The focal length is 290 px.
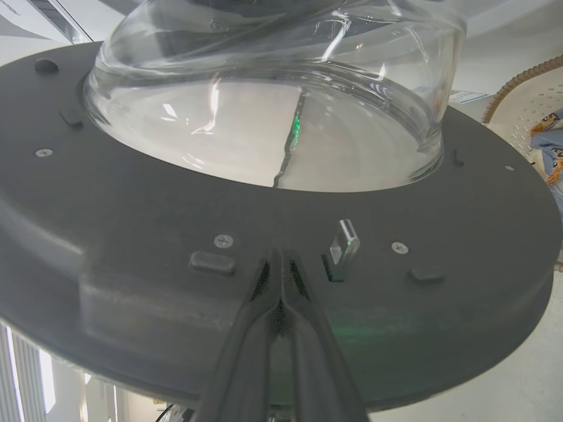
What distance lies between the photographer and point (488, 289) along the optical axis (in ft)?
0.42

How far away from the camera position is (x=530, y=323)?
134mm

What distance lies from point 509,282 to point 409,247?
0.05m

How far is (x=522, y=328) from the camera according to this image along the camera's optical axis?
13.1 centimetres

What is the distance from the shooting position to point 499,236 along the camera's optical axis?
15.4 cm

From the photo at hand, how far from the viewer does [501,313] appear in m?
0.12

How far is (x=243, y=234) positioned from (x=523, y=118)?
478 mm

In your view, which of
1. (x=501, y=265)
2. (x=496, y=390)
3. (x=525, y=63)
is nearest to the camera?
(x=501, y=265)

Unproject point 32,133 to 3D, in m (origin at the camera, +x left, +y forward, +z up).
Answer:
(0.121, 0.134, 0.038)

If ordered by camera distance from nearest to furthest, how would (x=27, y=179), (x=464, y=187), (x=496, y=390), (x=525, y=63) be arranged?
(x=27, y=179) → (x=464, y=187) → (x=525, y=63) → (x=496, y=390)

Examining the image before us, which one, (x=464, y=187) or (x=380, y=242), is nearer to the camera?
(x=380, y=242)

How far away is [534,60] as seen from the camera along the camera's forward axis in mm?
348

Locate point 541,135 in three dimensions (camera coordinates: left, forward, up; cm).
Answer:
(-35.9, 40.3, 10.5)

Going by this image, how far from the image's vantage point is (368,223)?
0.464ft

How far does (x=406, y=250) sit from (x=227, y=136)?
0.357 feet

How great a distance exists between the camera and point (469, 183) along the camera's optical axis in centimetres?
18.3

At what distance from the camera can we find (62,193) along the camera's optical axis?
0.11 m

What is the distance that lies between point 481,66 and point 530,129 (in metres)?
0.12

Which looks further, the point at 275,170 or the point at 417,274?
the point at 275,170

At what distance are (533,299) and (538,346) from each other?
0.45 metres

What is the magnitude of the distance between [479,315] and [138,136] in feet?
0.59

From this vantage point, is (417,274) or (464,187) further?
(464,187)

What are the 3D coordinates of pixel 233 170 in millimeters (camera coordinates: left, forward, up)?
(26, 155, 22)
